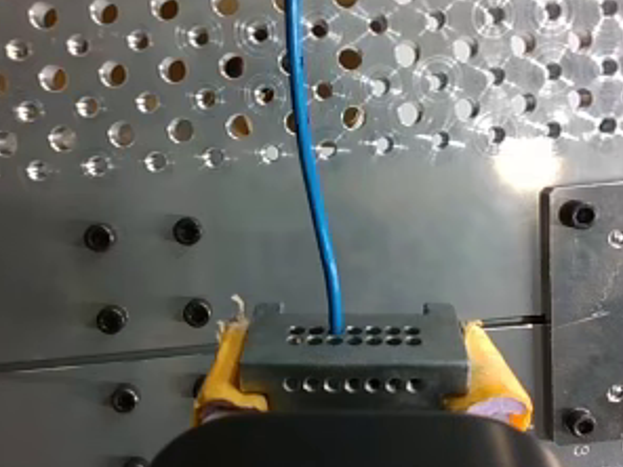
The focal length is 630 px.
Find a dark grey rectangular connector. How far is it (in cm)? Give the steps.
Position in the image: (392, 364)
Edges: (243, 357), (466, 357)
Span in the image = 466 - 243 = 223 px
True span ≈ 3.9 cm
Depth = focal length · true span / span in the image = 630 · 3.9 / 223 = 11.0 cm
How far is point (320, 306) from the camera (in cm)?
23.4
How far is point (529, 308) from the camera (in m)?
0.239
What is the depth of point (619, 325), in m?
0.237
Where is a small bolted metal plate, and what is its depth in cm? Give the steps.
Position in the image: (611, 259)
Edges: (614, 184), (614, 438)
Span in the image = 438 - 184 = 254 px
True span ≈ 9.8 cm
Depth = focal length · true span / span in the image = 630 · 9.8 / 254 = 24.3 cm
